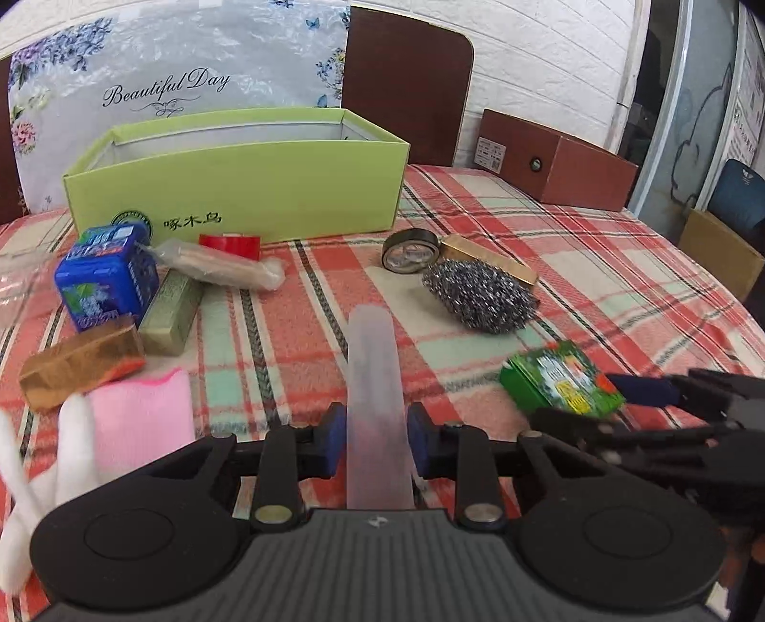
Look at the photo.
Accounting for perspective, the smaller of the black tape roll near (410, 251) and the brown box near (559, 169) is the black tape roll.
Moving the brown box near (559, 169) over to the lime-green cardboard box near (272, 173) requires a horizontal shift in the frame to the left.
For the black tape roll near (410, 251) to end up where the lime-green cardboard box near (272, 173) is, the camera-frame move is 0.10 meters to the left, 0.06 meters up and 0.03 meters back.
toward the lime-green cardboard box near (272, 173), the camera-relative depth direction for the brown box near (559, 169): closer
